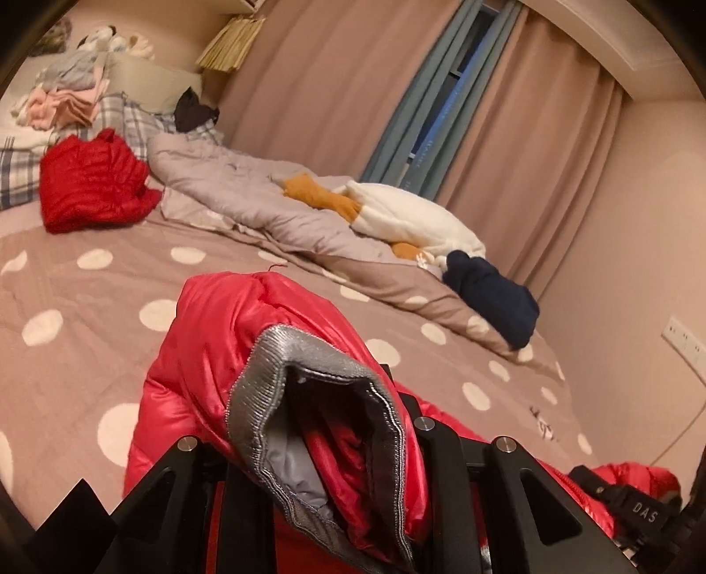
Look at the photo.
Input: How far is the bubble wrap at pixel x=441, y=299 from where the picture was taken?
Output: This photo doesn't show any bubble wrap.
